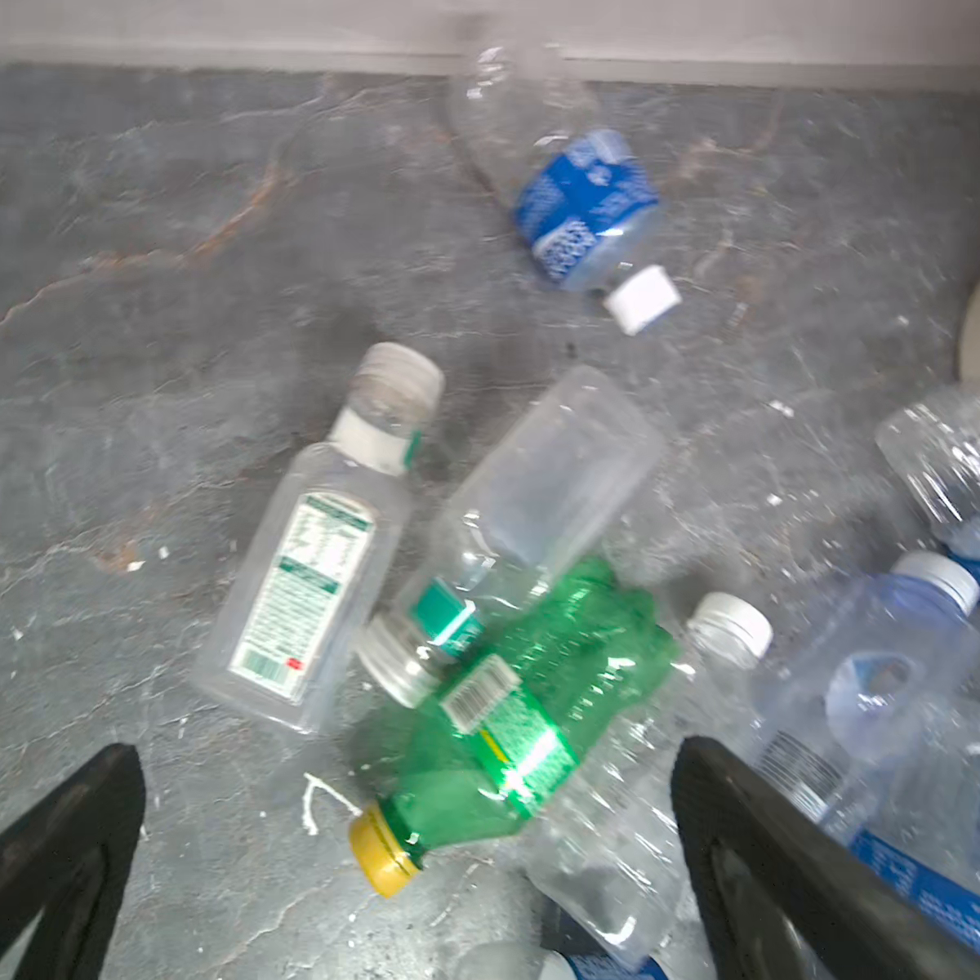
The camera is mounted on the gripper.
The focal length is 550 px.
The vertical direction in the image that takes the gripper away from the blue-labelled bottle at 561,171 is down.
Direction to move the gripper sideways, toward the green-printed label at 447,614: right.
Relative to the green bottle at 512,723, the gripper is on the left.
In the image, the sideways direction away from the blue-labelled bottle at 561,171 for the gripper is left.
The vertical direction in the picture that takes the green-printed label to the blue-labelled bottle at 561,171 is up.
